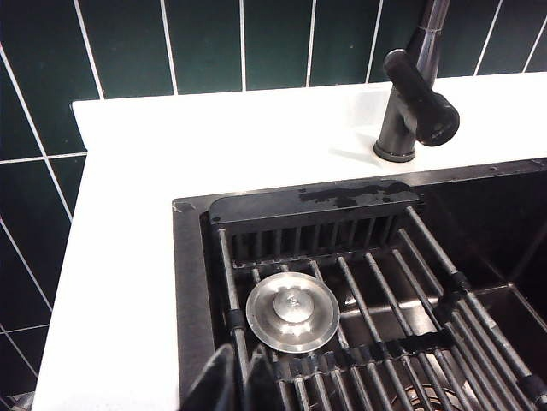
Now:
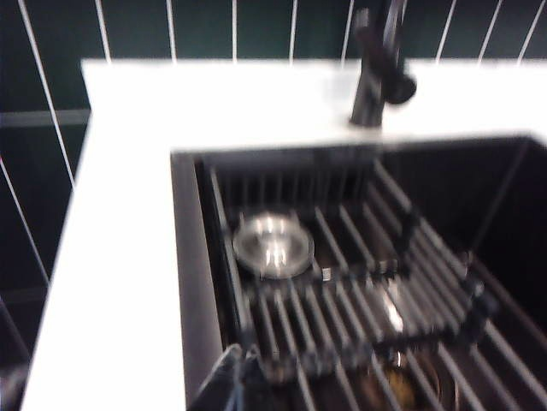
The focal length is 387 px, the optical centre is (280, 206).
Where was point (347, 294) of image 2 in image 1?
[378, 372]
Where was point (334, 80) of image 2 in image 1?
[358, 104]
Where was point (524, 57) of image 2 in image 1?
out of view
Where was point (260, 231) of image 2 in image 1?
[276, 295]
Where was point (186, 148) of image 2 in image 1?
[191, 197]
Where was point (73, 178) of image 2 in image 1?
[71, 217]
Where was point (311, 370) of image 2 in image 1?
out of view
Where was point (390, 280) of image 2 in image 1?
[428, 353]
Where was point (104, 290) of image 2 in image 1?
out of view
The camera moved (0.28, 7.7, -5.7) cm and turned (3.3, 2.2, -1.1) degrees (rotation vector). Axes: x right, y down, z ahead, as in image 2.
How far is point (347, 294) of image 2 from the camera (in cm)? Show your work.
In image 1: (378, 372)
Lens distortion: small
Corrected for the turn = (378, 372) rotated by (-3.3, -2.2, 1.1) degrees = (361, 399)
Disparity in y = 399 - 294 = 105 px
Pixels from centre = 399 - 206 = 193 px
Depth = (focal length * move down - pixels from centre * move ahead) / disparity = (387 * 7.7 - 193 * (-5.7)) / 105 = (2979.9 - (-1100.1)) / 105 = 4080 / 105 = 38.9 cm
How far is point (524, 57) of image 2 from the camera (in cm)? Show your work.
In image 1: out of view, so can't triangulate
Depth by eye: about 63.1 cm
